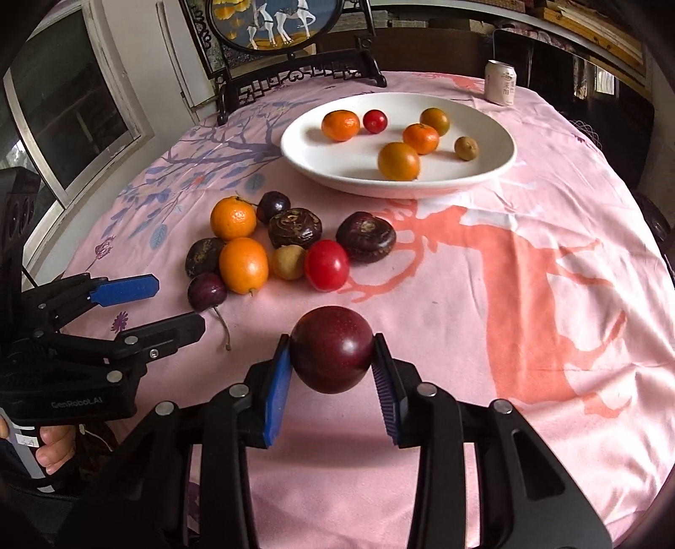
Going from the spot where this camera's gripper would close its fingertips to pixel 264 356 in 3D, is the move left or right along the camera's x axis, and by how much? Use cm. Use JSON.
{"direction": "left", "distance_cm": 4.3}

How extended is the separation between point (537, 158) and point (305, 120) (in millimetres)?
298

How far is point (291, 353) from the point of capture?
0.11 m

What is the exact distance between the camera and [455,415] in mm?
62

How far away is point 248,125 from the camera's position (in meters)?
0.41

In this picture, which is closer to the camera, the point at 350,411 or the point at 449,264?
the point at 350,411

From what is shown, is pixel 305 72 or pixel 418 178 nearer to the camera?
pixel 418 178

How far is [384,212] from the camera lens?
205 mm

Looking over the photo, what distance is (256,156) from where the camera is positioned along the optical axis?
31.0 centimetres

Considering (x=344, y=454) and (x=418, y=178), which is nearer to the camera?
(x=344, y=454)

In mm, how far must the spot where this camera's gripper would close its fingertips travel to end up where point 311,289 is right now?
54

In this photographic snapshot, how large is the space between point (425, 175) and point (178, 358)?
25.6 centimetres

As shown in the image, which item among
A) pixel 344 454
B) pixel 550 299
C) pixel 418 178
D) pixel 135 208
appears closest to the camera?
pixel 344 454

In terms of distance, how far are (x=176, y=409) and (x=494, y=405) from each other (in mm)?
101

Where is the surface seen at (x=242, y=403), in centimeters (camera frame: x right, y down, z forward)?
(-2.9, 4.0, 7.1)

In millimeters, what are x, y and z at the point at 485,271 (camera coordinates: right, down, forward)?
(103, -3, 155)

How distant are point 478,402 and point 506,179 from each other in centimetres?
21.2

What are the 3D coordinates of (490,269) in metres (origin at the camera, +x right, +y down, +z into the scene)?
(0.107, -0.004, 0.155)

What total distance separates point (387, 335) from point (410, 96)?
13.48 inches

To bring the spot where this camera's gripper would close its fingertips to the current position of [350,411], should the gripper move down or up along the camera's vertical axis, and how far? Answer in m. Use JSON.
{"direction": "down", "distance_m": 0.033}

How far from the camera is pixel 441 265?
16.5cm

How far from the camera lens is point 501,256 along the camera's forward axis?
159mm

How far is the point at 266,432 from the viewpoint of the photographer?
0.06 m

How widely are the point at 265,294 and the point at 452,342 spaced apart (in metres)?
0.12

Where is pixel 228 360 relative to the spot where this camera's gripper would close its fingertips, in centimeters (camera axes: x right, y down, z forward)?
(-6.9, 1.8, 2.0)

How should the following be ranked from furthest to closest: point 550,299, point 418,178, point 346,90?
point 346,90
point 418,178
point 550,299

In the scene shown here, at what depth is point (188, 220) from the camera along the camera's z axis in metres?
0.25
